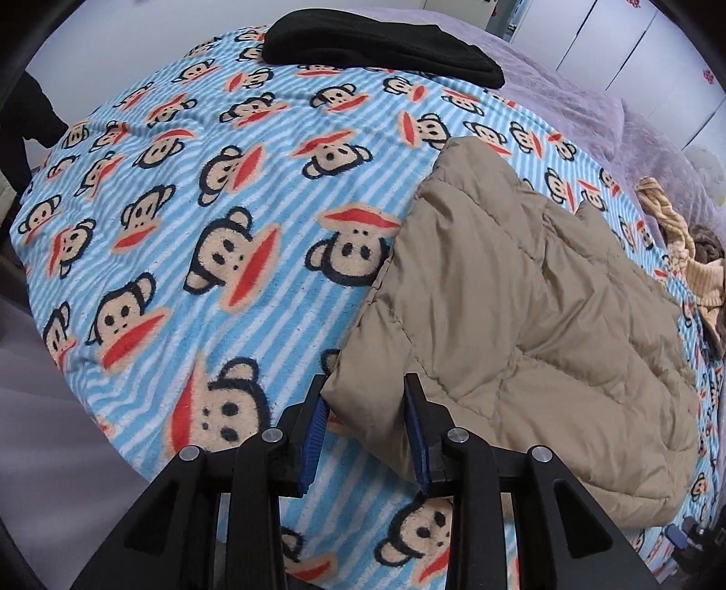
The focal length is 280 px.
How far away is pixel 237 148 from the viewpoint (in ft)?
0.767

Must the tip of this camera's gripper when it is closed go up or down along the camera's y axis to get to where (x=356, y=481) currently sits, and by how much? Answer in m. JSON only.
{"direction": "down", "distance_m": 0.067}

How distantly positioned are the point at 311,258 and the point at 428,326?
11.0cm

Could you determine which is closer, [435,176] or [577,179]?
[435,176]

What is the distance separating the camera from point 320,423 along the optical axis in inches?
3.79

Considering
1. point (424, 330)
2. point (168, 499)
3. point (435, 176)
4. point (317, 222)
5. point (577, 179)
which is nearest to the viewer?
point (168, 499)

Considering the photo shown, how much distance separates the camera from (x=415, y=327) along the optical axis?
0.140m

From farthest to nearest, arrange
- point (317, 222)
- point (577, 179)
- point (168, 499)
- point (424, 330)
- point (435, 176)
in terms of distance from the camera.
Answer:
point (577, 179), point (317, 222), point (435, 176), point (424, 330), point (168, 499)

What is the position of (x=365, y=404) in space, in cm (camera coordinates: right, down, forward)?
(0.0, 3.9, 11.0)

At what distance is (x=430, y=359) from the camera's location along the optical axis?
0.455 feet

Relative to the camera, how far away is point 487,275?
0.509 feet

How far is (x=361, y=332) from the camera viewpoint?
0.417 ft

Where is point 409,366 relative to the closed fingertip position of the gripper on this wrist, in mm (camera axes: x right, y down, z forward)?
(21, -7, 0)

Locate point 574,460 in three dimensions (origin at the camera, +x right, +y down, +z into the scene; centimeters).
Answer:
(13.2, 9.6, 12.1)

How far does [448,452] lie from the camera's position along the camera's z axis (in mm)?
70

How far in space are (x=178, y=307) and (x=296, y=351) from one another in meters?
0.092

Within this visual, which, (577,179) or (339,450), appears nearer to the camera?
(339,450)

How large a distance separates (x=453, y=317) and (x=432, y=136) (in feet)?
0.827

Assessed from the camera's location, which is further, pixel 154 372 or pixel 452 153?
pixel 452 153

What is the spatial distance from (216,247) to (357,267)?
110mm

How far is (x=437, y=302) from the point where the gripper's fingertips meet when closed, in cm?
5.7

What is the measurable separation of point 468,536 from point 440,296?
0.123 metres

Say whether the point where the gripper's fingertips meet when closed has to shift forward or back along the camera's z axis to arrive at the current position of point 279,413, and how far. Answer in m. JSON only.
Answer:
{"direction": "forward", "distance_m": 0.029}

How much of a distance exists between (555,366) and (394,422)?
12.8 centimetres

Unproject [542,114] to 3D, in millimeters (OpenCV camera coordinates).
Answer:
(395, -438, 419)

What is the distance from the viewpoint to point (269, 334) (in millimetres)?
182

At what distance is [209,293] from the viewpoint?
0.571 ft
